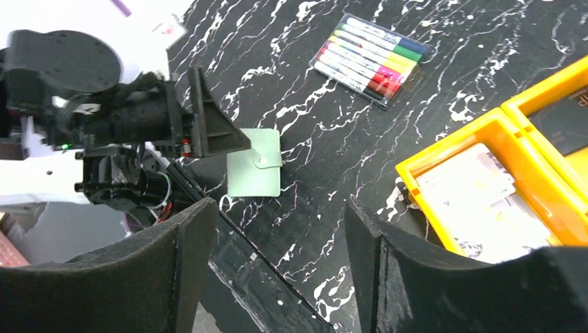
1. What's the as-the-crow-flies distance from pixel column 70, row 94 to pixel column 493, row 184?
(1) 0.412 metres
(2) 0.814 metres
(1)
2. What's the as-the-crow-flies distance from pixel column 389, row 66 to pixel column 317, row 171?
(1) 0.096 metres
(2) 0.180 metres
(2)
3. What's the as-the-crow-flies distance from pixel column 267, row 204 to pixel column 386, row 46?
(1) 0.050 metres
(2) 0.090 metres
(3) 0.292 metres
(4) 0.162 metres
(3)
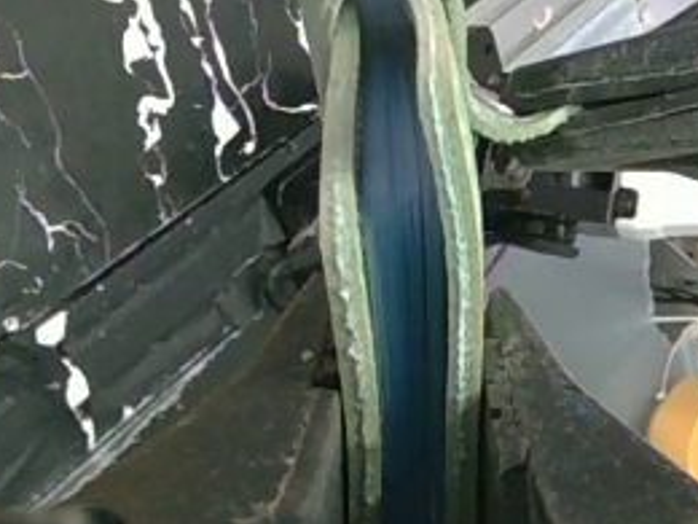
4. What's the as-the-crow-flies distance from pixel column 532, row 264 to pixel column 661, row 157?
(1) 2.089 metres
(2) 1.137 metres
(3) 0.619 metres
(4) 3.835 metres
(3)
5. What's the as-the-crow-flies distance from pixel column 173, row 450 to pixel column 524, row 130?
(1) 0.073 metres
(2) 0.108 metres
(1)
6. What's the as-the-crow-flies distance from pixel column 20, row 415 to pixel column 30, row 138?
(1) 0.236 metres
(2) 0.111 metres
(3) 0.499 metres
(4) 0.053 metres
(2)
